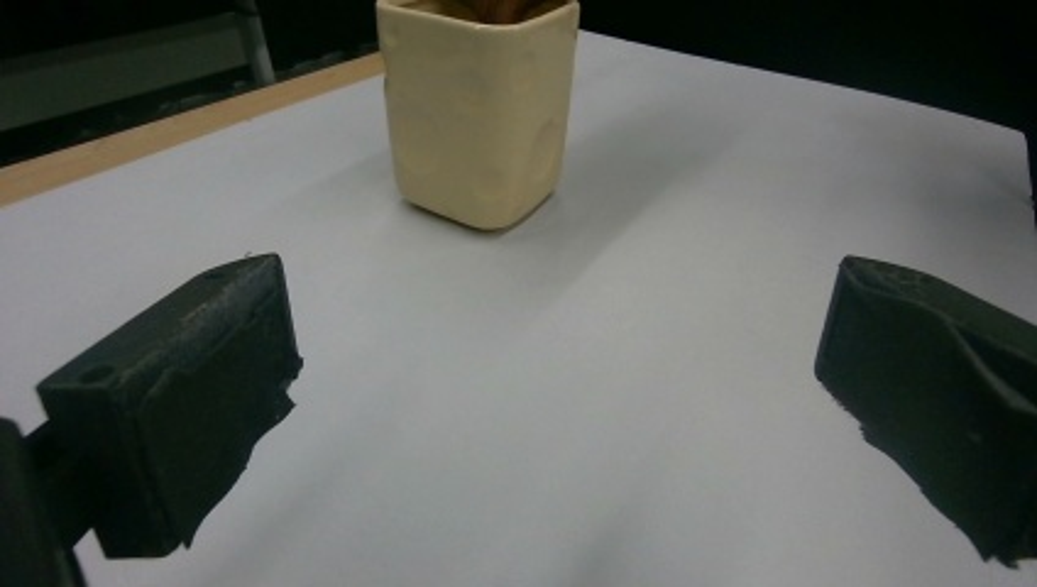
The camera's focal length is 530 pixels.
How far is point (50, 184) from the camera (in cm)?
34.7
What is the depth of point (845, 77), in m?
0.604
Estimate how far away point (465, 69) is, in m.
0.240
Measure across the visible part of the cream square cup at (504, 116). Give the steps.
Real span ≈ 9.8 cm
Edge pixels: (387, 116), (568, 116)
Span in pixels = 568 − 387 = 181 px
